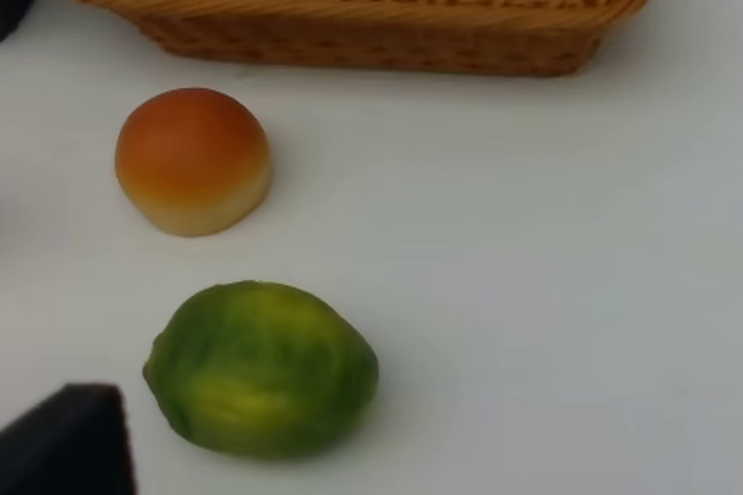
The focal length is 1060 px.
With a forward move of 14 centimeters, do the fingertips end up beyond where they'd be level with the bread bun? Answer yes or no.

No

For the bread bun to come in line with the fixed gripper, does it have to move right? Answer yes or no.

Yes

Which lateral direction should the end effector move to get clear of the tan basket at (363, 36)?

Right

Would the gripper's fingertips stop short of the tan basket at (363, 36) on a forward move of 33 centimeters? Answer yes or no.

Yes

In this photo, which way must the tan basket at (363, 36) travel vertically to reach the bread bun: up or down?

Down

